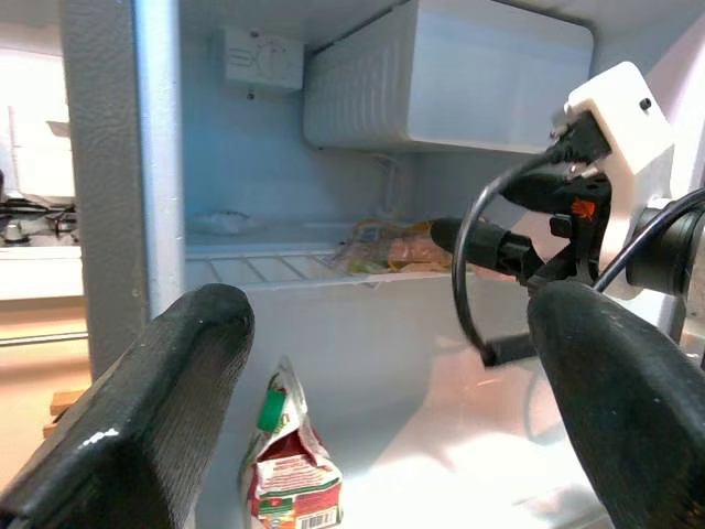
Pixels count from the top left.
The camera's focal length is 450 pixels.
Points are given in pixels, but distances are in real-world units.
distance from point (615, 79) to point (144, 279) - 9 inches.
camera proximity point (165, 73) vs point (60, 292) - Point (165, 73).
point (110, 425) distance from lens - 2 inches.
